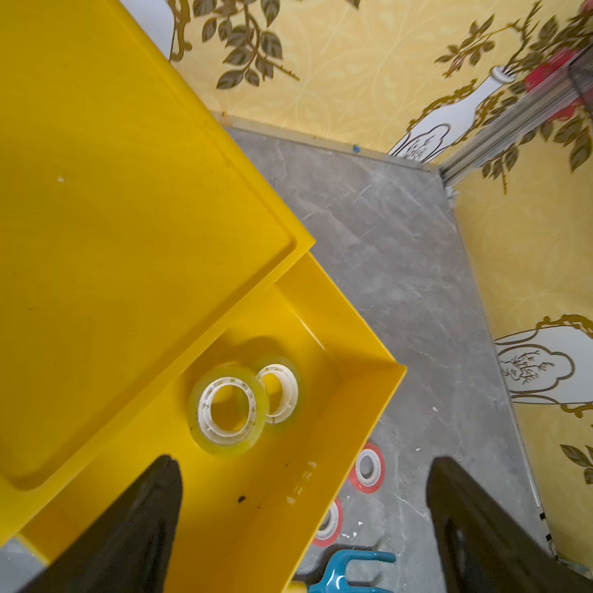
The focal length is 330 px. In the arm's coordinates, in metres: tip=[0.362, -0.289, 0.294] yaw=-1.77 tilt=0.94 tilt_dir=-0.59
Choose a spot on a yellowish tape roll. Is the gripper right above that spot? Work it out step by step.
Yellowish tape roll: at (229, 396)
Where the gripper would land: (205, 451)
Offset right in the image ≈ 0.012 m
Offset up in the image ≈ 0.030 m
Image right, in the arm's axes = (cos(yaw), sin(yaw)) = (cos(-1.77), sin(-1.77)) = (-0.198, -0.980)
Image up, in the arm's axes = (-sin(yaw), cos(yaw)) = (0.980, -0.198)
Move = offset right × image right + offset up × image up = 0.012 × (-0.198, -0.980) + 0.030 × (0.980, -0.198) = (0.027, -0.018) m
Goal = tip + move = (0.362, -0.289) + (0.027, -0.018) = (0.389, -0.307) m
Distance to move = √(0.027² + (-0.018)²) = 0.032 m
Lined up (within 0.02 m)? 0.032 ≥ 0.02, so no
